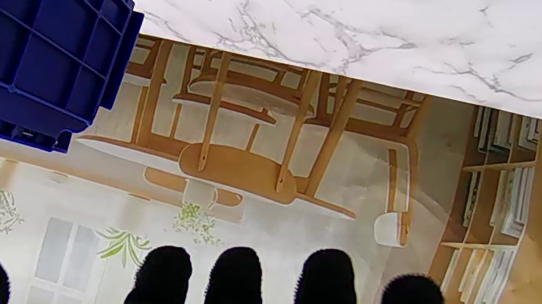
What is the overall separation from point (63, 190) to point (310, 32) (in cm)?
43.2

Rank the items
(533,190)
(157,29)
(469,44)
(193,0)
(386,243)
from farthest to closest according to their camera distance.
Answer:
(533,190)
(386,243)
(157,29)
(193,0)
(469,44)

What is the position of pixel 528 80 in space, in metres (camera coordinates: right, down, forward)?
(0.178, -0.047, 0.357)

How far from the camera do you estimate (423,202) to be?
0.677 metres

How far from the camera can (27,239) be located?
0.583 metres

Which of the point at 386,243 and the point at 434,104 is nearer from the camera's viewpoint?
the point at 386,243

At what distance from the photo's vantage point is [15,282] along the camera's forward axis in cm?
57.2

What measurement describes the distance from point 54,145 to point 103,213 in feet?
1.222

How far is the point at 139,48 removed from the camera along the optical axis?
693 millimetres

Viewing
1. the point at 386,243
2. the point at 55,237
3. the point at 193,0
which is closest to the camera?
the point at 193,0

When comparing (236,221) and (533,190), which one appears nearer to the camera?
(236,221)

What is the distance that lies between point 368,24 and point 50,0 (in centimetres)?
21.3

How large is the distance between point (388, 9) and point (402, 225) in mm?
424

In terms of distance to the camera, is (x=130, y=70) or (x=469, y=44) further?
(x=130, y=70)

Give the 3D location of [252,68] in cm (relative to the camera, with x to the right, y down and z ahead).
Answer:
(-3.1, -12.1, 68.4)

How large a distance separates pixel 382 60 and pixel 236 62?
0.332m

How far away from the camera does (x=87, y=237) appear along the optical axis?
1.954 feet

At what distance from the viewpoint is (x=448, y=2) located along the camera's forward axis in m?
0.286

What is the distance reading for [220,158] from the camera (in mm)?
648

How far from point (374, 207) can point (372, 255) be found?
70mm

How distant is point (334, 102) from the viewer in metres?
0.686

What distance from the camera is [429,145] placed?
696mm

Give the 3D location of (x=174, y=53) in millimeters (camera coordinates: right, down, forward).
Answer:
(-150, -149, 682)
